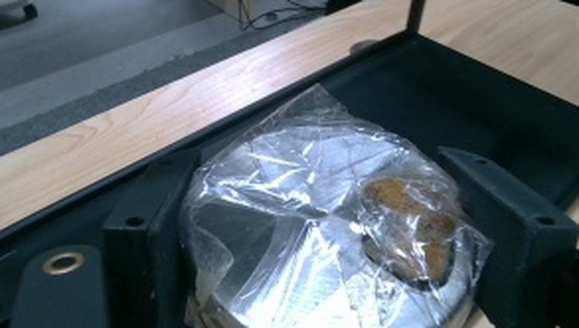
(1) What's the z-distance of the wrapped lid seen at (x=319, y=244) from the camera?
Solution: 7.2 centimetres
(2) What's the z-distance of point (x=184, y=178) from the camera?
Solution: 8.6 centimetres
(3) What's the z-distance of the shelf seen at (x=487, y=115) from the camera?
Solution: 32.8 centimetres
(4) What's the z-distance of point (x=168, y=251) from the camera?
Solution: 7.4 centimetres
